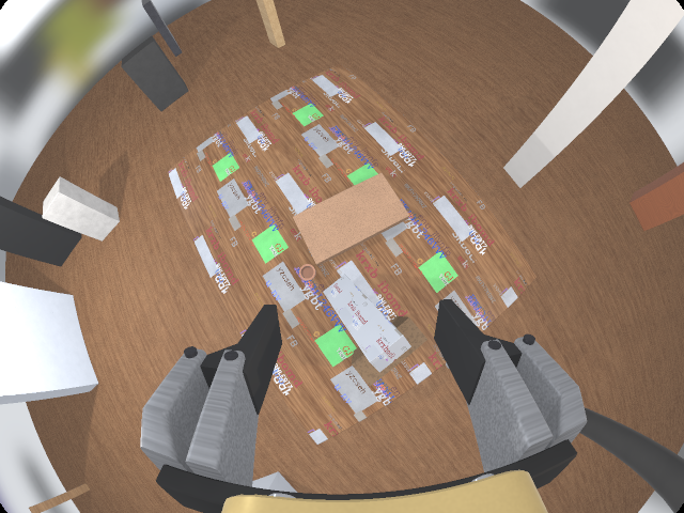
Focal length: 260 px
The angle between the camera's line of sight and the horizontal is 77 degrees.
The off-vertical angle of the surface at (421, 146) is 90 degrees.
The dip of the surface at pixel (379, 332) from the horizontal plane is 52 degrees.
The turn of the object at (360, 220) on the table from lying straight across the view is 28 degrees.
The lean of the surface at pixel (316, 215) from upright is 90 degrees.
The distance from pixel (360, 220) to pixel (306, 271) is 15 cm.
